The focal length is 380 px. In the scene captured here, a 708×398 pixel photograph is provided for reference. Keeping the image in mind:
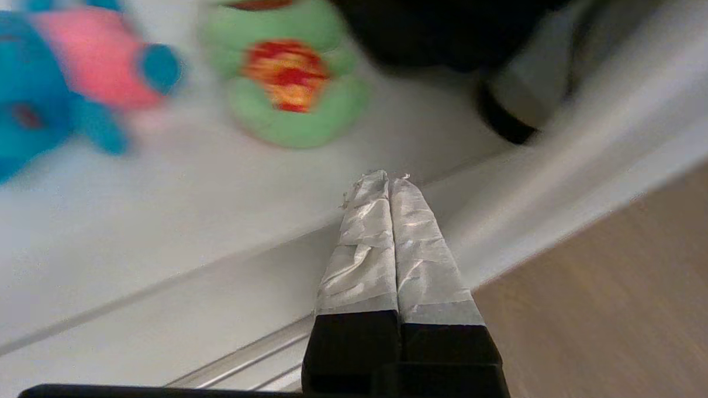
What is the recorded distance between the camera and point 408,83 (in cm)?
43.8

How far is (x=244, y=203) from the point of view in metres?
0.323

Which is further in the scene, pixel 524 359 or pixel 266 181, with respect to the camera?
pixel 524 359

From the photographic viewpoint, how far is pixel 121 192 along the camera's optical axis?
30.6cm

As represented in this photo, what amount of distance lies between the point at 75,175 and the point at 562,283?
1.031 meters

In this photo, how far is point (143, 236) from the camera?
290 mm

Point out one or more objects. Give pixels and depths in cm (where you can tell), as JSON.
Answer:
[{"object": "green toy", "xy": [284, 86]}, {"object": "teal-blue toy", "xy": [44, 86]}, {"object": "shelf", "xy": [179, 208], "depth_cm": 30.8}]

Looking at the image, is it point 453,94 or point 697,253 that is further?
point 697,253

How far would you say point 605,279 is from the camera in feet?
3.315

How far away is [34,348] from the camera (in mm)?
239

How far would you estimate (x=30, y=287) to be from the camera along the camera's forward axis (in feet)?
0.843

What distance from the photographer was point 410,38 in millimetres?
401

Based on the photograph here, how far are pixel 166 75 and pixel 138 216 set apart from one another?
121mm

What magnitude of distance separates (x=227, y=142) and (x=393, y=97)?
0.185 m

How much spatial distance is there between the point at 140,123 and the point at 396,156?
0.790 ft

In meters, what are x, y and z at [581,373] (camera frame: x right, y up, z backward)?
(0.509, -0.392, -0.855)

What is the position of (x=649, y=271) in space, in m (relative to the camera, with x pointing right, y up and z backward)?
(0.820, -0.202, -1.064)
